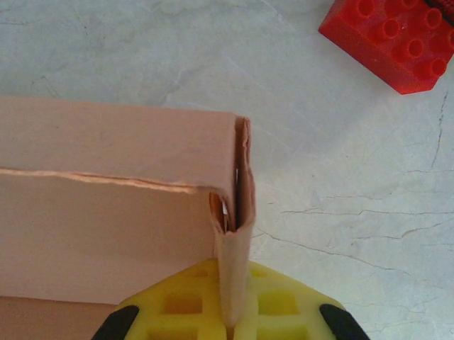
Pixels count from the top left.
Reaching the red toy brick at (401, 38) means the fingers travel 84 millimetres to the right, 71 millimetres up and 81 millimetres forward.
